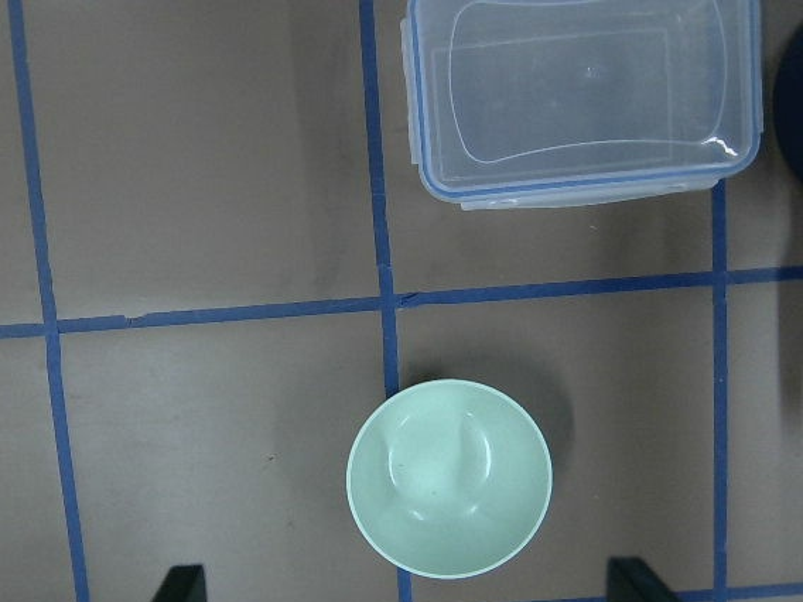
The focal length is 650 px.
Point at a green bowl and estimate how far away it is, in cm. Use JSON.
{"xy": [450, 465], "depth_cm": 47.9}
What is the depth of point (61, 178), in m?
0.461
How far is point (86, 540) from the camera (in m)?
0.493
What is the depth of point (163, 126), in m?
0.457
